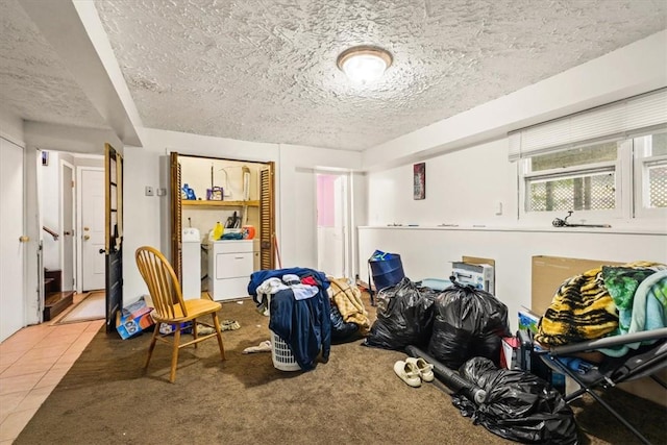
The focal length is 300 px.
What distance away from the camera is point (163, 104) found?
2.99 metres

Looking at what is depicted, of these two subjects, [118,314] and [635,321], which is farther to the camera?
[118,314]

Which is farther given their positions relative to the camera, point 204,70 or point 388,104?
point 388,104

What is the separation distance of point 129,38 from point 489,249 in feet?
11.1

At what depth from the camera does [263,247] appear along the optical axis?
174 inches

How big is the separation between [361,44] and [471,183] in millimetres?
2128

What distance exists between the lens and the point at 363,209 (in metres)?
5.28

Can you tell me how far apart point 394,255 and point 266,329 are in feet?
5.88

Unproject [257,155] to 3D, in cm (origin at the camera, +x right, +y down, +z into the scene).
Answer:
(-111, -98, 437)

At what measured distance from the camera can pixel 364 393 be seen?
1.94 m

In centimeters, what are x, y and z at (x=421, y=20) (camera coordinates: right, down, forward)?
(52, -119, 175)

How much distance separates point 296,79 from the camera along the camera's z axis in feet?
8.19

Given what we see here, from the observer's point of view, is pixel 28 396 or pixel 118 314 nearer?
pixel 28 396

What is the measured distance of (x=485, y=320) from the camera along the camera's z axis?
6.84ft

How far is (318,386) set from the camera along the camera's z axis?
2.04 metres

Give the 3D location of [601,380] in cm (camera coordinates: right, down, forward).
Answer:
(124, 73, 137)

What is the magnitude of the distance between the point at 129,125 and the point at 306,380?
2.86 meters

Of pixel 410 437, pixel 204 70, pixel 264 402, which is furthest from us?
pixel 204 70

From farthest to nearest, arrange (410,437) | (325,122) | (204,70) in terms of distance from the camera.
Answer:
(325,122), (204,70), (410,437)

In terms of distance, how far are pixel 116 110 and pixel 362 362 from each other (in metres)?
2.95

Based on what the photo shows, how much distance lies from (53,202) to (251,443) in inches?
191

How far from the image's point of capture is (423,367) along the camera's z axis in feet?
7.01

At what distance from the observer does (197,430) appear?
162 cm
